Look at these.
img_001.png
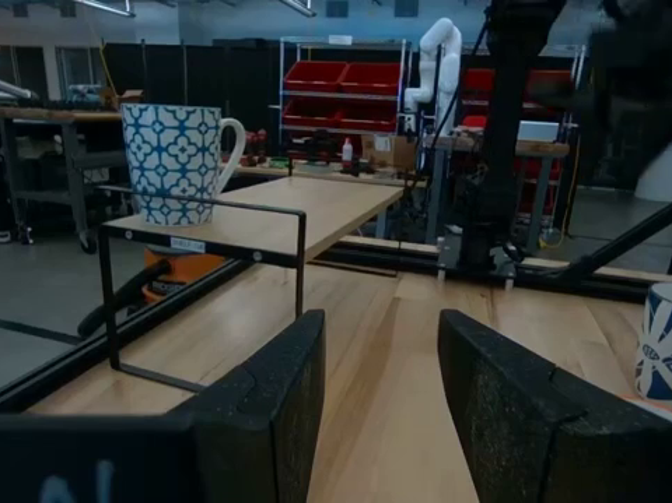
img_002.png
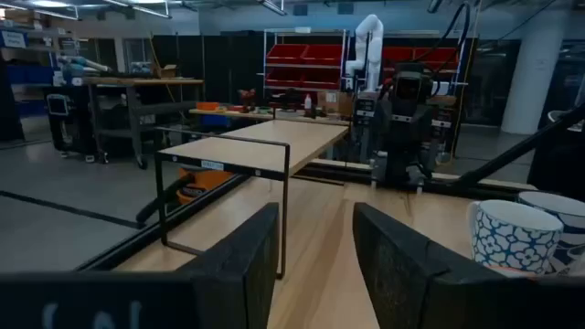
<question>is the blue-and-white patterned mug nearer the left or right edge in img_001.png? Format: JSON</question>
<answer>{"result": "left"}</answer>
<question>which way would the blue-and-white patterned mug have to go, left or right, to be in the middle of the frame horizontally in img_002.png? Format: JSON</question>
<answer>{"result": "left"}</answer>
